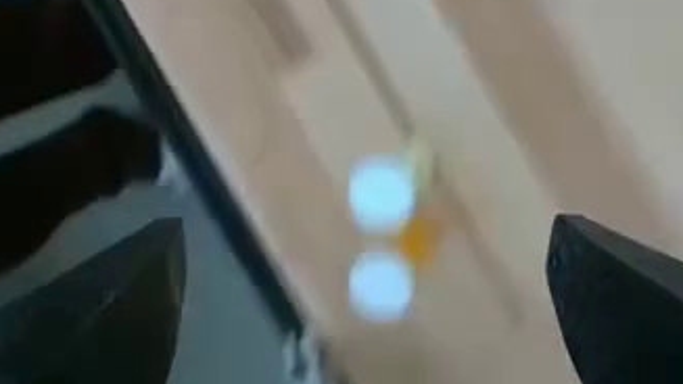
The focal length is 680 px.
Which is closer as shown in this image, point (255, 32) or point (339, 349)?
point (255, 32)

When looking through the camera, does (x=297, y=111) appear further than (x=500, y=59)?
Yes

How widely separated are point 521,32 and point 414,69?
0.162 ft

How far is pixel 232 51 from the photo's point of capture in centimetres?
33.7

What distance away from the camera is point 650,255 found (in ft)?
0.31

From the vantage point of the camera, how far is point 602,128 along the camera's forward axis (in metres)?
0.29

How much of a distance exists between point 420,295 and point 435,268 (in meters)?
0.02

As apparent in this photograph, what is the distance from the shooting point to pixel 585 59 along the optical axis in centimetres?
28.4

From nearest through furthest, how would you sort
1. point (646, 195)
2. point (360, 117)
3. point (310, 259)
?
1. point (646, 195)
2. point (360, 117)
3. point (310, 259)

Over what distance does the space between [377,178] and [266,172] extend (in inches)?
4.03

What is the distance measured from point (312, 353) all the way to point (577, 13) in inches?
8.31

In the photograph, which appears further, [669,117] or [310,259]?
[310,259]

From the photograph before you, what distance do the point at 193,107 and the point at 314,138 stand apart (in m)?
0.07

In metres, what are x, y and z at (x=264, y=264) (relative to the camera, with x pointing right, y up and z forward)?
(-0.042, -0.038, 0.366)

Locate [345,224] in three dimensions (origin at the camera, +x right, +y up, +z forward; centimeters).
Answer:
(0.2, -1.6, 34.4)

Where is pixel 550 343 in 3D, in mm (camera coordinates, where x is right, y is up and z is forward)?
(95, -69, 325)

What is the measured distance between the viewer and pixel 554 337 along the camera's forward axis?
1.062ft

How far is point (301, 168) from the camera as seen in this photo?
13.51 inches

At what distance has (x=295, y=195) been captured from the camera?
1.144ft

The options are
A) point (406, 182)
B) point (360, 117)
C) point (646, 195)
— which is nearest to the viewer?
point (406, 182)

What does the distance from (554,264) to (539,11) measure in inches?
7.88

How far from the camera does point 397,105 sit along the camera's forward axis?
0.32m

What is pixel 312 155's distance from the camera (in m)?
0.34
